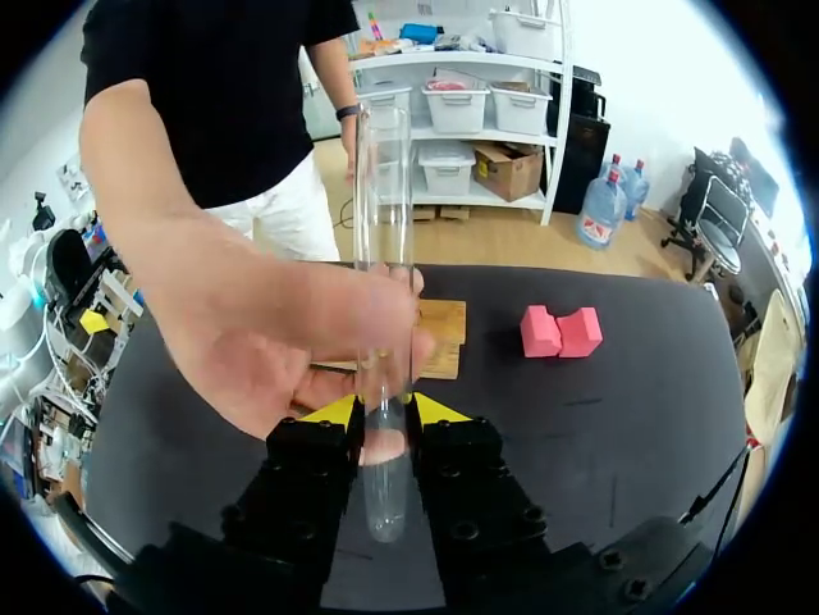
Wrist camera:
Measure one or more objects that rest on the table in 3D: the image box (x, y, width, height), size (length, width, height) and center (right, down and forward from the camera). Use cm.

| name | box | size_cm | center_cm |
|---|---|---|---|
| pink block | [557, 308, 46, 49] | [4.1, 4.1, 4.0] | [18.3, 3.2, 25.5] |
| pink block | [521, 305, 41, 52] | [4.4, 3.9, 3.7] | [13.9, 2.9, 26.3] |

